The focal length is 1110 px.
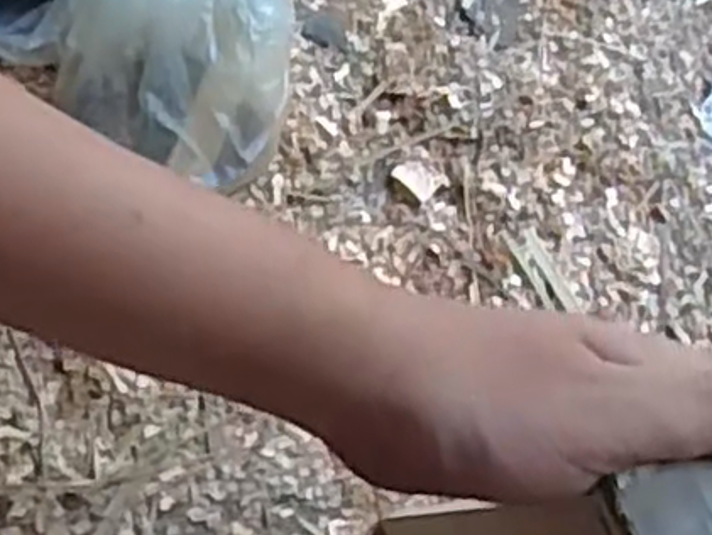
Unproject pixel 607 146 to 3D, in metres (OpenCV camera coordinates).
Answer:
(0.142, -0.069, 0.632)

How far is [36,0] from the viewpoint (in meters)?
0.589

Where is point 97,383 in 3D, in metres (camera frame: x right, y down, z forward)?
(-0.128, 0.057, 0.544)

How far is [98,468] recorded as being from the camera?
539 millimetres

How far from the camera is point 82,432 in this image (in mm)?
541

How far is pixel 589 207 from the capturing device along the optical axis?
2.049ft

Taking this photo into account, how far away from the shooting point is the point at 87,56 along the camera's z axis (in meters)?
0.559

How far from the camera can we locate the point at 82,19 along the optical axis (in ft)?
1.826

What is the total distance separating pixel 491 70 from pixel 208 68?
6.88 inches

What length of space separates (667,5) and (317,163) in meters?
0.256

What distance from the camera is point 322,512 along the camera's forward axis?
1.820 ft

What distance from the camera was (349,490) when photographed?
560 millimetres

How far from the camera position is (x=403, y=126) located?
604mm

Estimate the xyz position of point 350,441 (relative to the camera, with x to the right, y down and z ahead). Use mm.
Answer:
(-2, 51, 332)

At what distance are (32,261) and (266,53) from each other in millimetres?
257
